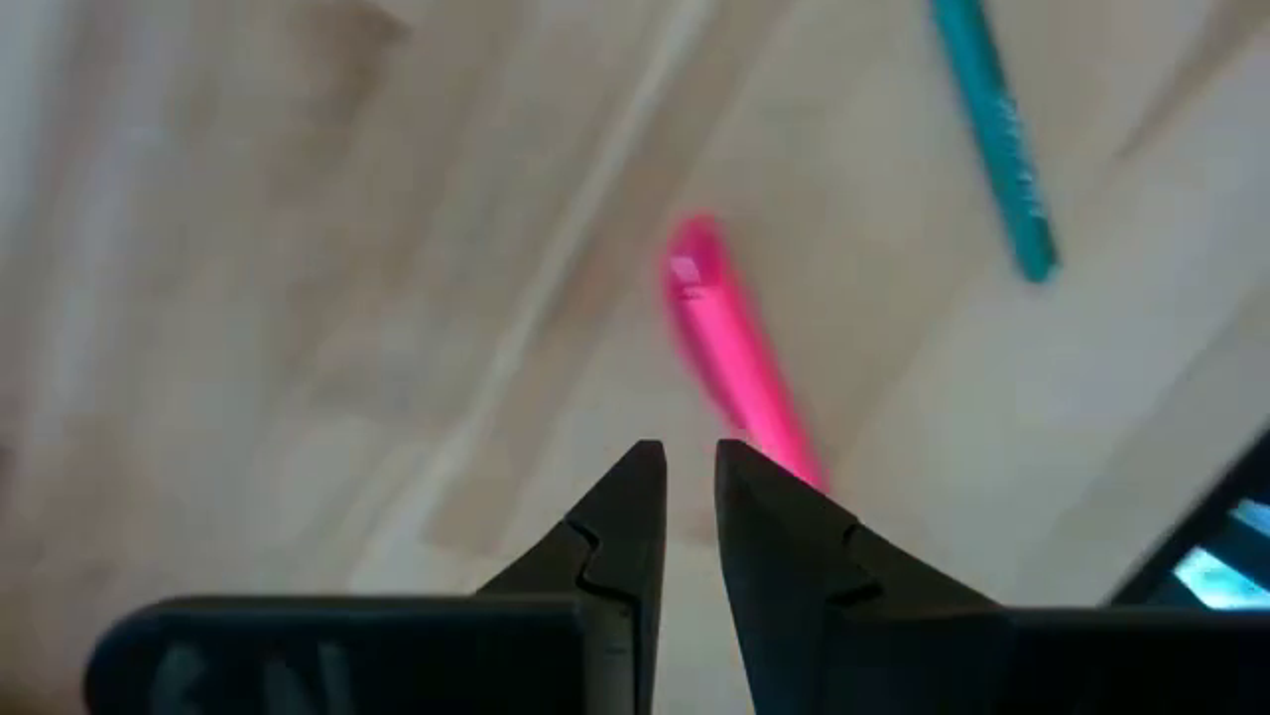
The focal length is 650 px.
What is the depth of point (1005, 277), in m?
0.161
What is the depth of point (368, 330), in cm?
12.7
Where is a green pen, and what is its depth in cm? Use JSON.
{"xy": [999, 126], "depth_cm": 14.1}
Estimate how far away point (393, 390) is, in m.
0.133
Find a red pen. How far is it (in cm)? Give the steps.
Position in the image: (729, 356)
Edges: (700, 377), (769, 348)
Apparent size = √((769 - 700)² + (377 - 348)²) = 75 px
Real size ≈ 1.8 cm
Depth = focal length · real size / apparent size = 650 · 1.8 / 75 = 15.6 cm
